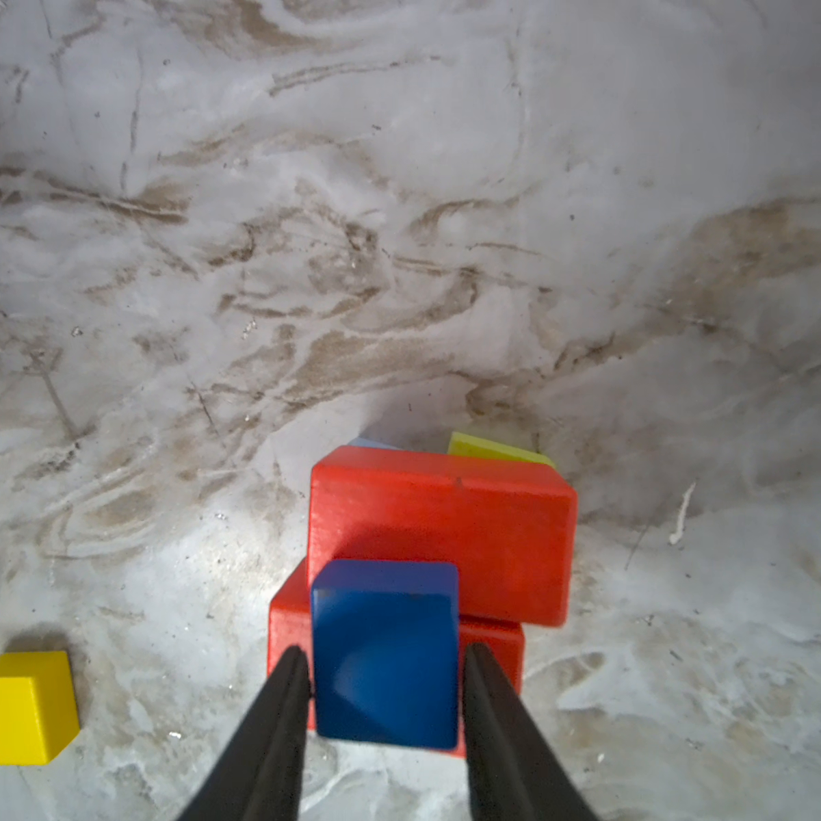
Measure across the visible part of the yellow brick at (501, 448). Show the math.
Real size: about 2.8 cm
Endpoints: (449, 442), (539, 453)
Size in the image = sqrt((539 - 449)^2 + (453 - 442)^2) = 91 px
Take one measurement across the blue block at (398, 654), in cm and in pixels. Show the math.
Real size: about 2.8 cm
Endpoints: (313, 653), (458, 655)
Size in the image = sqrt((458 - 313)^2 + (655 - 653)^2) = 145 px
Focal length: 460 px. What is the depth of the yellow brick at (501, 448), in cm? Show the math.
Distance from the camera = focal length * real size / size in the image = 460 * 2.8 / 91 = 14.2 cm
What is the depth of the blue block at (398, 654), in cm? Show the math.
Distance from the camera = focal length * real size / size in the image = 460 * 2.8 / 145 = 8.9 cm
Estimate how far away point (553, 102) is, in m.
0.134
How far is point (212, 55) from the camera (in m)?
0.148
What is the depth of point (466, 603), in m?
0.103
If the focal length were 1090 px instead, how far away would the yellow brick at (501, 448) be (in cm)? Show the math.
Distance from the camera = focal length * real size / size in the image = 1090 * 2.8 / 91 = 33.5 cm
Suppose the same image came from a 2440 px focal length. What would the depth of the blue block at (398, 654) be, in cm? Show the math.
Distance from the camera = focal length * real size / size in the image = 2440 * 2.8 / 145 = 47.1 cm
